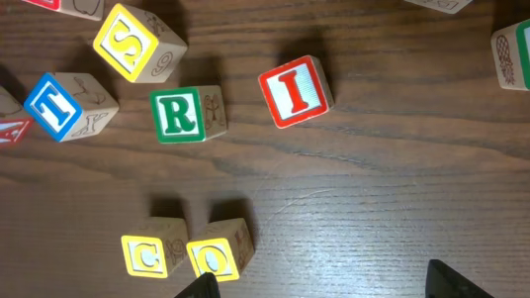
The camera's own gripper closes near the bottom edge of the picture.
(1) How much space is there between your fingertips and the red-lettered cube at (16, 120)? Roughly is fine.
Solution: It's 25 centimeters.
